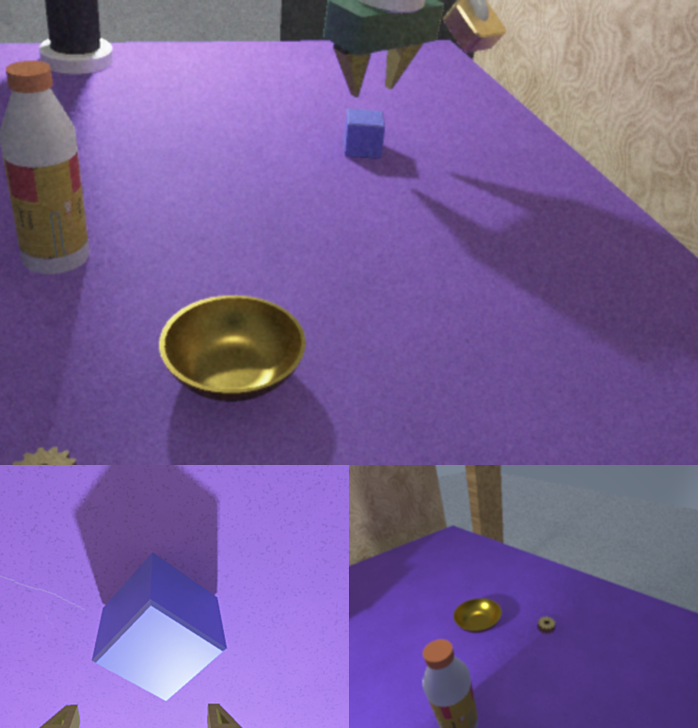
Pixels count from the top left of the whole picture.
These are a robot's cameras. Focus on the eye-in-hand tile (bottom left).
Input: dist pixel (276, 611) to the cube at (159, 629)? (Unit: cm)
Output: About 7.5 cm
Input: Does the cube at (159, 629) lie farther from the camera than pixel (76, 552)?
Output: No
Input: What is the true 3D distance from pixel (326, 600) to pixel (257, 582)? (Unit: cm)
Output: About 3.8 cm
Input: pixel (295, 632) or pixel (174, 713) nearer to camera
Output: Pixel (295, 632)
